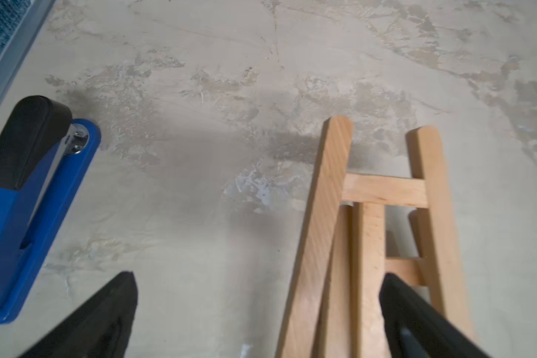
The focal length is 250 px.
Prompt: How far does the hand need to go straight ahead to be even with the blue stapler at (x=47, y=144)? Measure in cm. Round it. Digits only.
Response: 10

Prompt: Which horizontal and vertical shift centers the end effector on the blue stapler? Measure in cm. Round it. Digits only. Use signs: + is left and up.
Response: 16, 1

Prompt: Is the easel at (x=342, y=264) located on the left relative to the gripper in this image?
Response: Nope

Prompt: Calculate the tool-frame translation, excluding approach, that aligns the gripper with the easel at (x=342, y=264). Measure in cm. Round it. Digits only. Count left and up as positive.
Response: -6, -7

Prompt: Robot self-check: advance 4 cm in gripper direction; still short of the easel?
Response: Yep

